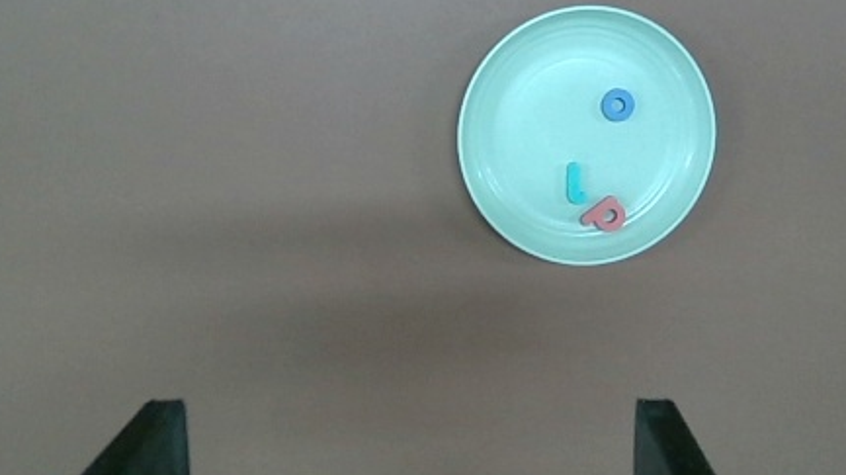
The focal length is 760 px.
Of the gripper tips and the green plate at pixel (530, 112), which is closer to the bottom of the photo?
the gripper tips
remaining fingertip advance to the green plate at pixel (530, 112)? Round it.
43 cm
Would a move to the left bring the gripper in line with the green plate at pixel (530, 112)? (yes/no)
no
